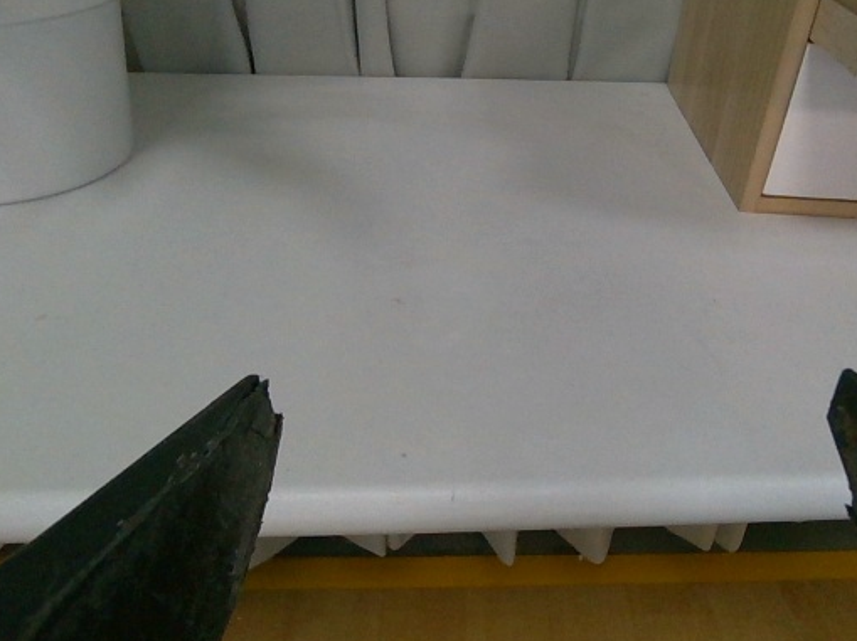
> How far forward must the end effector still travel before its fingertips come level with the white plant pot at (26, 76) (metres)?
0.317 metres
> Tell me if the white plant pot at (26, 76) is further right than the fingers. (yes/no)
no
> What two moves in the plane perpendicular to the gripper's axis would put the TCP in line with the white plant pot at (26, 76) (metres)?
0.276 metres to the left; 0.031 metres down
